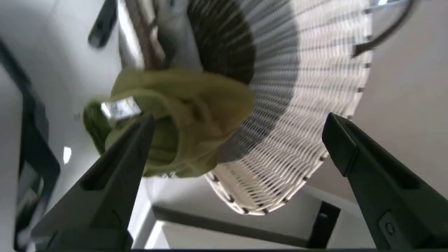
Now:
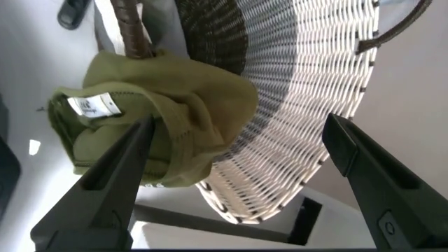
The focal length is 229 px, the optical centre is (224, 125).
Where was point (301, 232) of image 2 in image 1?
[319, 237]
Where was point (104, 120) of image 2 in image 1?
[128, 119]
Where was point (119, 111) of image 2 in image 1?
[140, 111]
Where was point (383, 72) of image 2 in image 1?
[397, 73]
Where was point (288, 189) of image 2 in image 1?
[292, 184]
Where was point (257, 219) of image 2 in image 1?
[263, 211]
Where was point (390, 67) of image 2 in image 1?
[405, 68]
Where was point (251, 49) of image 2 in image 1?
[259, 58]
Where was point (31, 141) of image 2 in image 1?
[65, 148]
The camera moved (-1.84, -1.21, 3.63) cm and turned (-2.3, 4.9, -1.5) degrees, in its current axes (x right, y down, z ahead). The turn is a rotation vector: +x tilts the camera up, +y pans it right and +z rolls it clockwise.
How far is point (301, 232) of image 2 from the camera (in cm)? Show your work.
In image 1: (319, 237)
Lens distortion: small
With the camera's turn undone = (319, 237) rotated by (2.3, -4.9, 1.5) degrees = (293, 225)
Disparity in x = 293 − 301 = -8 px, too small to triangulate
Depth ≈ 96.9 cm
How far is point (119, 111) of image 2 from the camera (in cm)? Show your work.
In image 1: (140, 111)
Lens distortion: small
With the camera's turn undone = (140, 111) rotated by (2.3, -4.9, 1.5) degrees = (117, 99)
Disparity in y = 99 − 111 = -12 px
Pixels from centre = 99 − 125 = -26 px
Depth = (focal length × move down − pixels from centre × move ahead) / disparity = (229 × (-1.21) − (-26) × 3.63) / (-12) = (-277.09 − (-94.38)) / (-12) = -182.71 / (-12) = 15.2 cm
